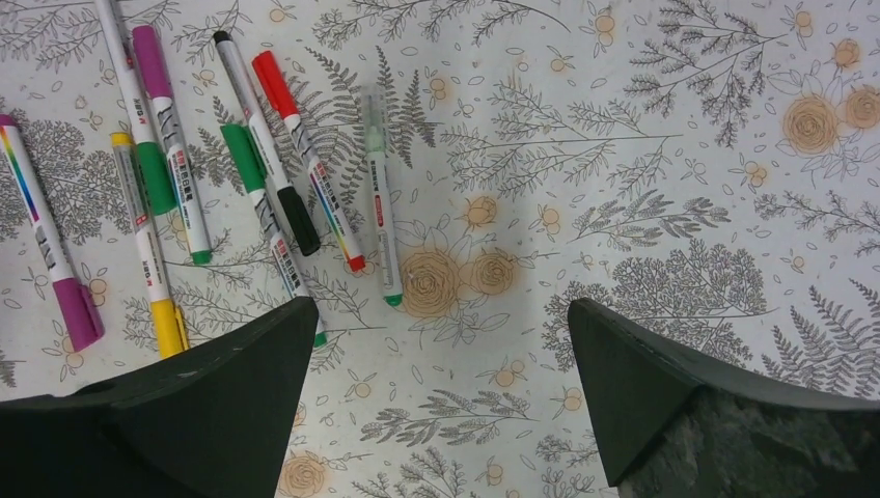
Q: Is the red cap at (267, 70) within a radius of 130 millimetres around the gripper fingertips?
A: no
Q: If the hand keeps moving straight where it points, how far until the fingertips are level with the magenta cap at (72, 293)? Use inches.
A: 2.6 inches
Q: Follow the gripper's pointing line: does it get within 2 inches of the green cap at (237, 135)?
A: no
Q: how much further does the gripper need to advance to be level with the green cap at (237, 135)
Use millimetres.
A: 139 millimetres
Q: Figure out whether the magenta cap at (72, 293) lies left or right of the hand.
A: left
